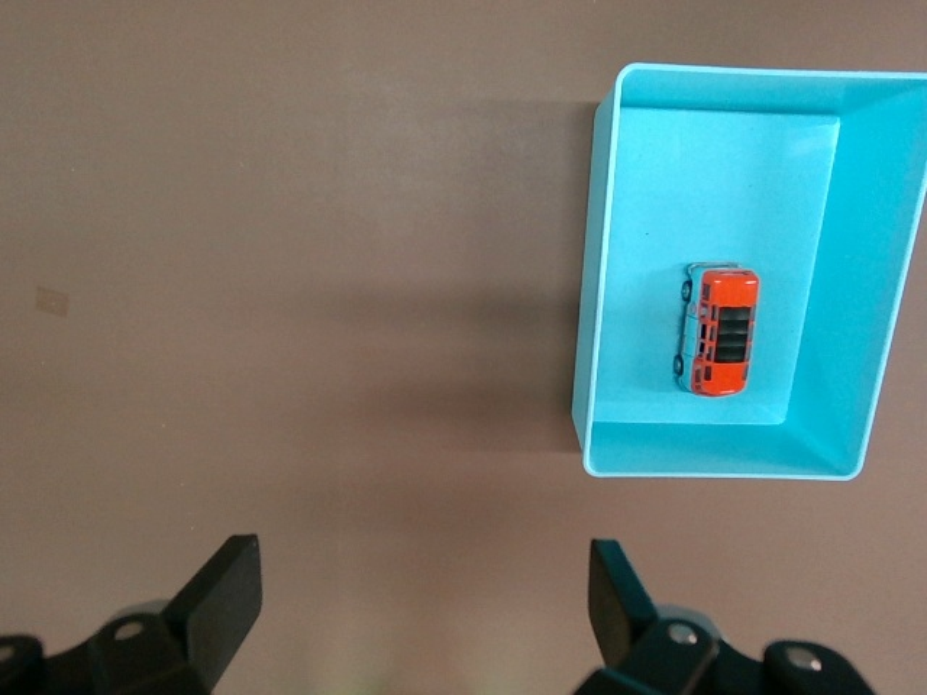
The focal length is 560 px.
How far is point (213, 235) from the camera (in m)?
0.506
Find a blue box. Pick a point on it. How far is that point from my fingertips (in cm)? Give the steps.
Where the fingertips would meet: pixel (430, 553), depth ~ 16.4 cm
Blue box: pixel (779, 173), depth ~ 51.2 cm
Forward = object depth - fingertip depth = 51.2 - 16.4 = 34.8 cm
Right of the fingertips ~ 29.9 cm
Down from the fingertips ~ -22.3 cm
Total distance = sqrt(forward**2 + right**2 + down**2) = sqrt(34.8**2 + 29.9**2 + (-22.3)**2) = 51.0 cm
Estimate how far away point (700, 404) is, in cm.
56.5
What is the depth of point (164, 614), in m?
0.113
